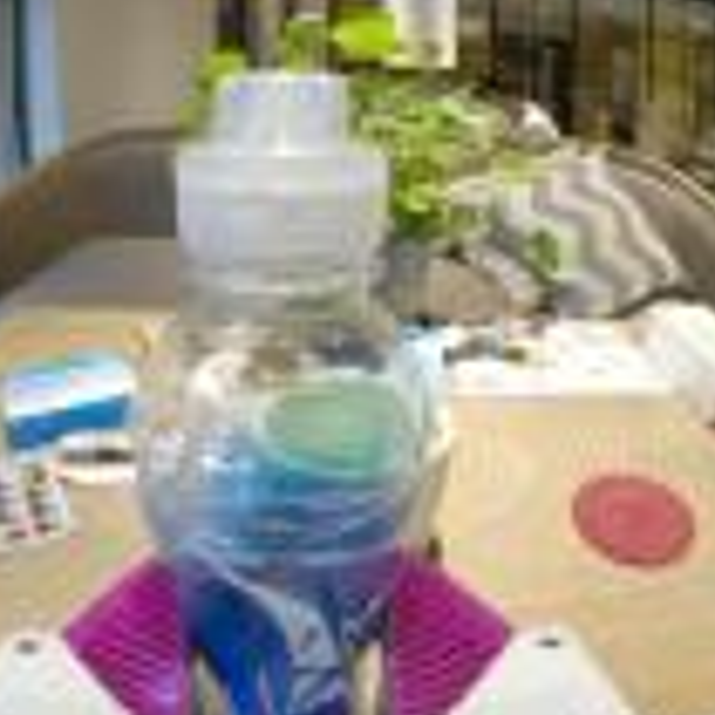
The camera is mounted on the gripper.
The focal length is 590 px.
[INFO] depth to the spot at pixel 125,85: 204 centimetres.
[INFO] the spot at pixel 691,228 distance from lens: 131 centimetres.
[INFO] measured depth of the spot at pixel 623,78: 560 centimetres.
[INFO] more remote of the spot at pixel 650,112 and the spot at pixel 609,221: The spot at pixel 650,112.
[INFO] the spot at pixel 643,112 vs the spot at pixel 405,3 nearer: The spot at pixel 643,112.
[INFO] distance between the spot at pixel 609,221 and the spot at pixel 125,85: 184 centimetres.
